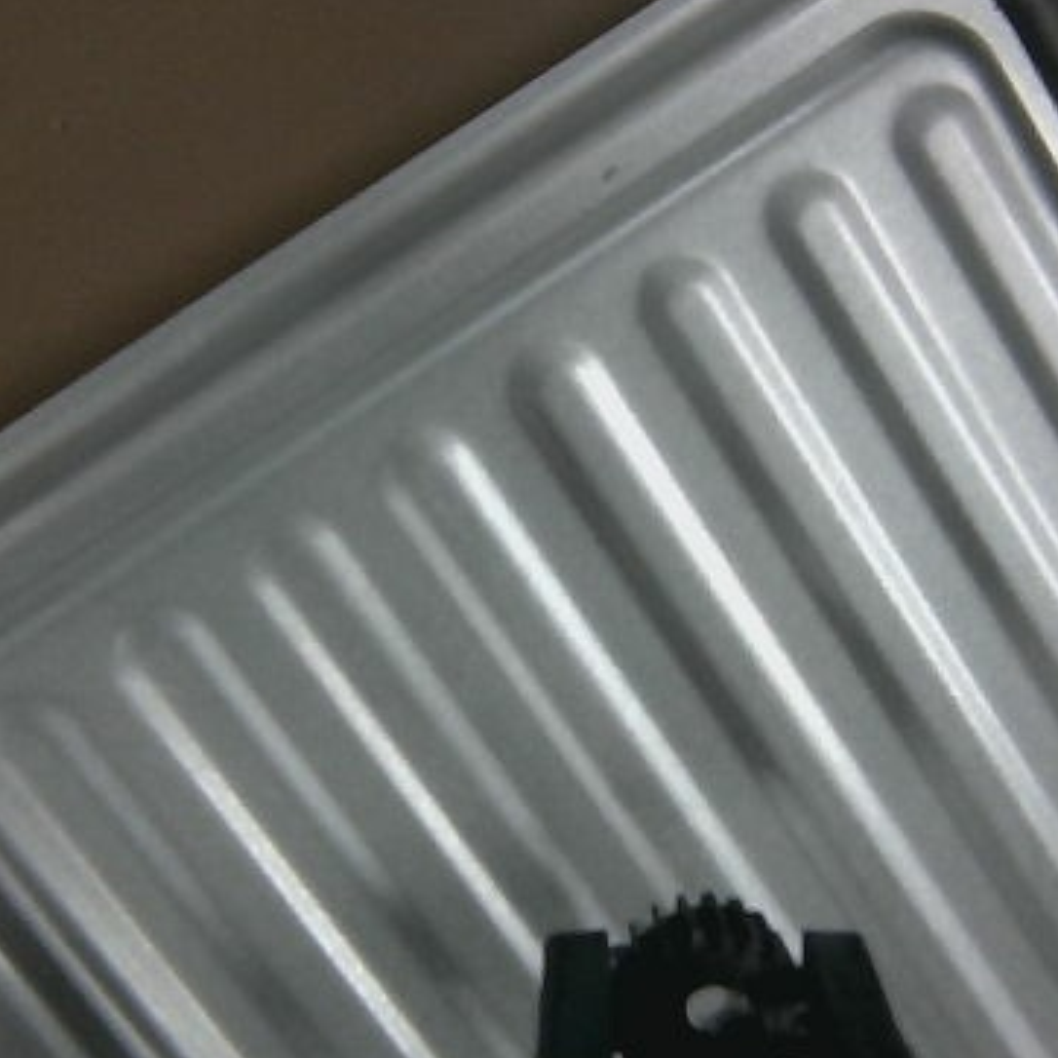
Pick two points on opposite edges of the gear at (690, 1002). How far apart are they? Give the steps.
Actual size ≈ 1.9 cm
Edge pixels: (615, 1002), (796, 1002)
Size in pixels = 796 - 615 = 181 px
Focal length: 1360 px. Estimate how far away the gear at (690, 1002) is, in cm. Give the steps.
Depth = focal length × actual size / size in pixels = 1360 × 1.9 / 181 = 14.3 cm
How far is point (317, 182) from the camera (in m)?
0.17
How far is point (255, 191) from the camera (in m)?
0.17
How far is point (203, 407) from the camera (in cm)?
16.9
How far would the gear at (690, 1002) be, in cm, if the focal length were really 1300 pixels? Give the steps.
Depth = focal length × actual size / size in pixels = 1300 × 1.9 / 181 = 13.6 cm
